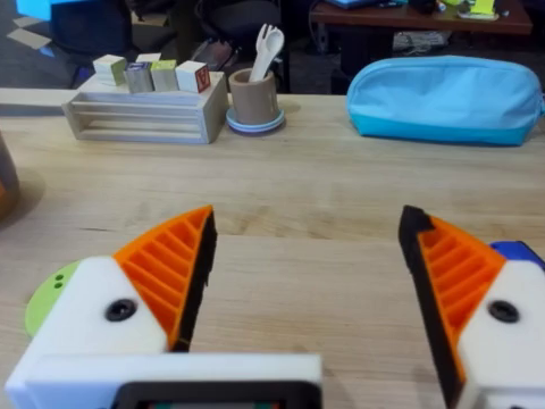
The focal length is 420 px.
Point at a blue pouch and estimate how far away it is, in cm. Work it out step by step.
Position in the image: (450, 98)
Edge pixels: (348, 93), (544, 104)
Span in pixels = sqrt((544 - 348)^2 + (104 - 93)^2) = 196 px
Real span: about 23.8 cm
Depth = focal length * real span / span in pixels = 420 * 23.8 / 196 = 51.0 cm
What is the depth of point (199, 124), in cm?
51.9
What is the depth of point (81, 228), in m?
0.416
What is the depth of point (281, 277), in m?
0.365
